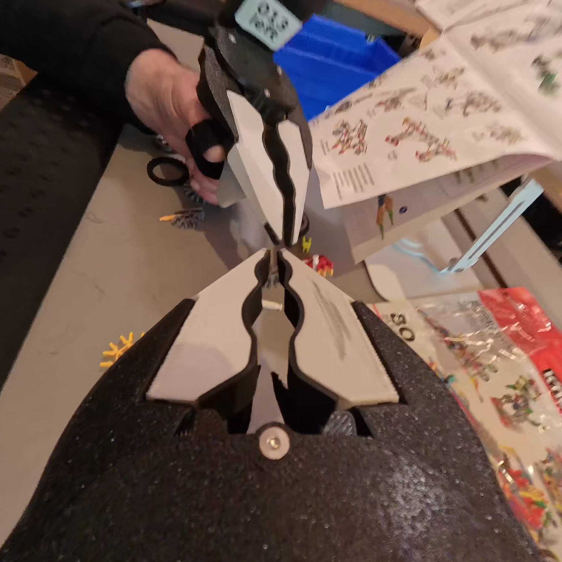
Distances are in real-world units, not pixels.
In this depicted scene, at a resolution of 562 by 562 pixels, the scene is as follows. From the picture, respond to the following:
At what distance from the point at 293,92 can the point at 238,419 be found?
0.258 m

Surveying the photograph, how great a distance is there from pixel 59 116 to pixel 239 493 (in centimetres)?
37.4

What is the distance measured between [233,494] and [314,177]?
1.274ft

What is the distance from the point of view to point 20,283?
0.576ft

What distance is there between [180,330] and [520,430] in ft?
1.034

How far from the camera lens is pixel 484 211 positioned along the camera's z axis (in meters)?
0.469

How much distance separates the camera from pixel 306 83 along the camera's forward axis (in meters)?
0.371

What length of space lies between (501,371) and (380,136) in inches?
10.27

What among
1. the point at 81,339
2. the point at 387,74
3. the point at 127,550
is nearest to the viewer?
the point at 127,550

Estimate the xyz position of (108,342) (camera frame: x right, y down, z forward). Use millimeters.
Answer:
(-126, 45, 186)

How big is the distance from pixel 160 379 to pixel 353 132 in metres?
0.217

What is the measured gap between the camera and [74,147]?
24.8cm

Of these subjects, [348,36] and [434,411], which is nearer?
[434,411]

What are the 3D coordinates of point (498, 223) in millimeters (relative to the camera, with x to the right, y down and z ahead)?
(203, -54, 243)

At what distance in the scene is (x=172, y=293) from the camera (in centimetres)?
21.9

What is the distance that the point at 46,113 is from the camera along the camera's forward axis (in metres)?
0.258

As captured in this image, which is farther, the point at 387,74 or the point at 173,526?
the point at 387,74

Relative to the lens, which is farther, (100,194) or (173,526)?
(100,194)

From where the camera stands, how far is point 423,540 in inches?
1.60

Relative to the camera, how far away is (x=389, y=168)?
0.564 ft

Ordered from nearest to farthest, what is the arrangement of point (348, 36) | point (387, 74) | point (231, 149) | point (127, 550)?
1. point (127, 550)
2. point (231, 149)
3. point (387, 74)
4. point (348, 36)

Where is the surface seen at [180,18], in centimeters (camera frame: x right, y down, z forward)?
(-20.1, -52.3, 50.4)

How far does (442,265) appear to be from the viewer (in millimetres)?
341
